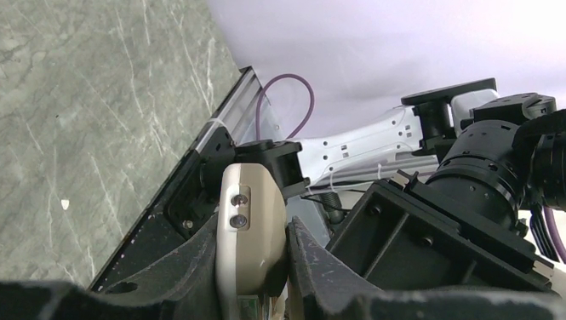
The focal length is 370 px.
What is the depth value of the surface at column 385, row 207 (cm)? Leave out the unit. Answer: 19.6
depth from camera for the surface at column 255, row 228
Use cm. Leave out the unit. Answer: 10.8
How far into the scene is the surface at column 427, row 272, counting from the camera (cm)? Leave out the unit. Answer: 17.9
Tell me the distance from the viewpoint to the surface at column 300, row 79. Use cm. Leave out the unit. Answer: 72.8
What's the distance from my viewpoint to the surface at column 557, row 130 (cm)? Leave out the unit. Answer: 22.1
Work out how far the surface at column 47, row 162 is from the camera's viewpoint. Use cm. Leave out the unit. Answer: 33.4
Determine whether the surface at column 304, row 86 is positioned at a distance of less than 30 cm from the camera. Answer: no
